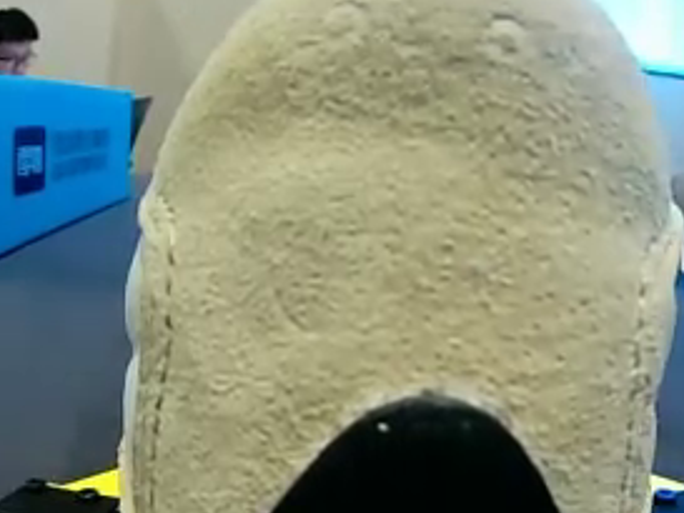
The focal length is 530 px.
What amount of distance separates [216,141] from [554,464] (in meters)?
0.055

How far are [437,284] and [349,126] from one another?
2.0 cm

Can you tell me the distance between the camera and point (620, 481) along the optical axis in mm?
54

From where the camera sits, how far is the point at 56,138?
0.435m

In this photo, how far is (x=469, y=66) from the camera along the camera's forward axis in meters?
0.056

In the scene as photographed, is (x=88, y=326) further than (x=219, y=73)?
Yes

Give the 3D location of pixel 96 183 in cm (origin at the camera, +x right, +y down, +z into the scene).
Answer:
(-27.5, -8.0, 54.4)

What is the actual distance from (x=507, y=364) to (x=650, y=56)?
1.784 m

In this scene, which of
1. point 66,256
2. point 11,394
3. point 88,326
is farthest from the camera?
point 66,256

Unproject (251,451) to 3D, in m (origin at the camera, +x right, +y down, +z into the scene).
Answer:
(-0.010, 0.022, 0.056)

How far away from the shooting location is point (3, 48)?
135.7 cm

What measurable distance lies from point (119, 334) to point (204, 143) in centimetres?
21.8

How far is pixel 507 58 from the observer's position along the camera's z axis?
0.183 ft

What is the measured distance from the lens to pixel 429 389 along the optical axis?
54 mm

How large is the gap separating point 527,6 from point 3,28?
1824 mm

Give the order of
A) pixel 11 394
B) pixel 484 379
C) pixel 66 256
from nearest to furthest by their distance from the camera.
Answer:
pixel 484 379 → pixel 11 394 → pixel 66 256

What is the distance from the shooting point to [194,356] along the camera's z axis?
0.059 m

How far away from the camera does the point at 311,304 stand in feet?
0.187

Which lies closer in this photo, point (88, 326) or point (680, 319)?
point (88, 326)

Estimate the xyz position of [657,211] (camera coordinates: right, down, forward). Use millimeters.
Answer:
(40, -6, 59)

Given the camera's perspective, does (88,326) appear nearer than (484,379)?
No

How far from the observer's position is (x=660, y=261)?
5.8 centimetres

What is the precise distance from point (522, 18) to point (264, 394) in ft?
0.173
